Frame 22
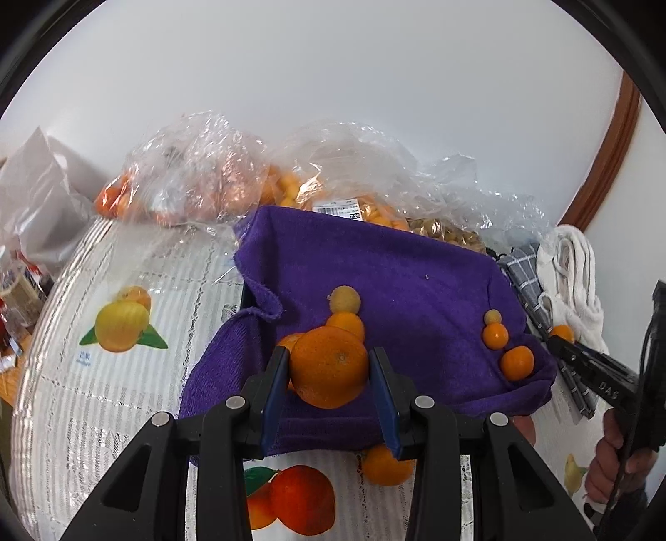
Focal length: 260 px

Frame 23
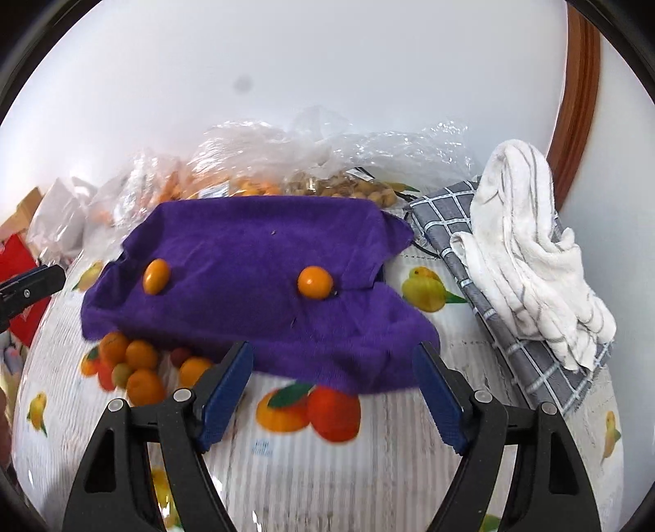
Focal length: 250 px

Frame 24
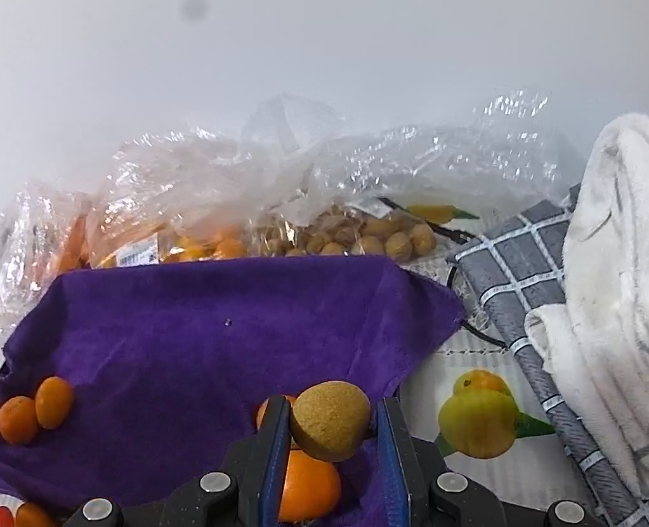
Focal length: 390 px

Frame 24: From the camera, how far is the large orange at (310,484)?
6.3 inches.
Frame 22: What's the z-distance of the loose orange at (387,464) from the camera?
5.1 inches.
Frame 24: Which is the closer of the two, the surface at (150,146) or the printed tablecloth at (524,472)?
The printed tablecloth at (524,472).
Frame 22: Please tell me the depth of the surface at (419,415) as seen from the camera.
2.7 inches.
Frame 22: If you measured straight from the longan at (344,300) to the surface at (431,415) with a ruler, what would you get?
5.7 inches.
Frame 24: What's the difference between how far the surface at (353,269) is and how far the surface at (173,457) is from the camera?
2.9 inches.
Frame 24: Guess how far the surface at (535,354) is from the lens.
8.1 inches.
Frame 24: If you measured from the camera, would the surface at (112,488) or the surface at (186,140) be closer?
The surface at (112,488).
